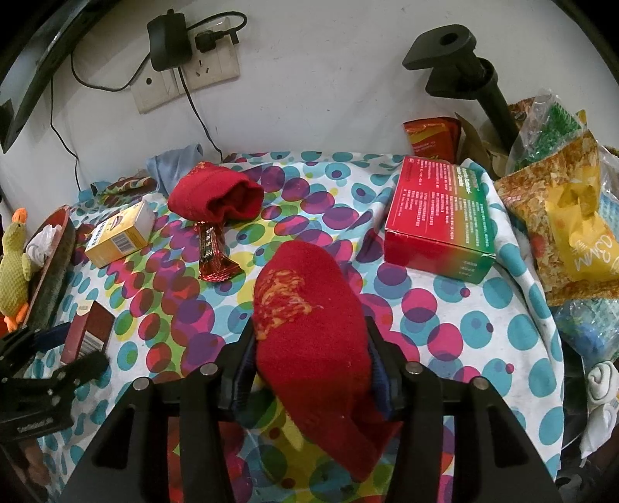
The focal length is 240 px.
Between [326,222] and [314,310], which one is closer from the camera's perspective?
[314,310]

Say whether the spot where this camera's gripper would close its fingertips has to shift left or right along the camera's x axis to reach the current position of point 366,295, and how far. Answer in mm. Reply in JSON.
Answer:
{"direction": "right", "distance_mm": 34}

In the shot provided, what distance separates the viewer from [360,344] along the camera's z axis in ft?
0.265

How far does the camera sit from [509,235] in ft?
0.397

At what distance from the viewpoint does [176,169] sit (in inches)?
9.20

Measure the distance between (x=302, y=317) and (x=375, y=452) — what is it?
65mm

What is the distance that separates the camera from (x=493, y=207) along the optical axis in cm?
13.6

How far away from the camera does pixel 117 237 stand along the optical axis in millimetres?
185

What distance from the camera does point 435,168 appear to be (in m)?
0.170

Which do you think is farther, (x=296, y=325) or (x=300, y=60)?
(x=300, y=60)

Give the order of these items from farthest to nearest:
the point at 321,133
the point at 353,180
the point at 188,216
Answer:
the point at 321,133 → the point at 353,180 → the point at 188,216

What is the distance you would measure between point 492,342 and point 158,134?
44.1cm

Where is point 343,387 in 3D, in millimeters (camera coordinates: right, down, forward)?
(12, 42, 71)

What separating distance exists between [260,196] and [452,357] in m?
0.188

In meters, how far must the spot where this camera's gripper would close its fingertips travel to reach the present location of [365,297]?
0.038

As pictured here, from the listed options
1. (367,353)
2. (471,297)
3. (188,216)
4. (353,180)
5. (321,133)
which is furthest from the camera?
(321,133)

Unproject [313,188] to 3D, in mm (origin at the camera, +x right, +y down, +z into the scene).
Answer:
(4, -70, 215)

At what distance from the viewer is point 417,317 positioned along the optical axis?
0.417ft

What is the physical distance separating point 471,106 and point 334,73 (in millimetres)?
164

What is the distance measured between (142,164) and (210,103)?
0.180m

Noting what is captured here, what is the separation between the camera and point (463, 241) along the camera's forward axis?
0.119 m

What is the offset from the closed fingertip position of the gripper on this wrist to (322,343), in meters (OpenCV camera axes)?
(0.003, -0.010, -0.055)

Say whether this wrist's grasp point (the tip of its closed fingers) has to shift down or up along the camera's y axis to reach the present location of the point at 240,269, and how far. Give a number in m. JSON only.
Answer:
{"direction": "up", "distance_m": 0.032}

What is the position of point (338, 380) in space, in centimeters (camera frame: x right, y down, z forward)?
(1.0, 3.8, 7.1)

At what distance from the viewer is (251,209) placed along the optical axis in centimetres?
20.0

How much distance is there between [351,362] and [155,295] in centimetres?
16.4

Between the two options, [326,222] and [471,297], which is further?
[326,222]
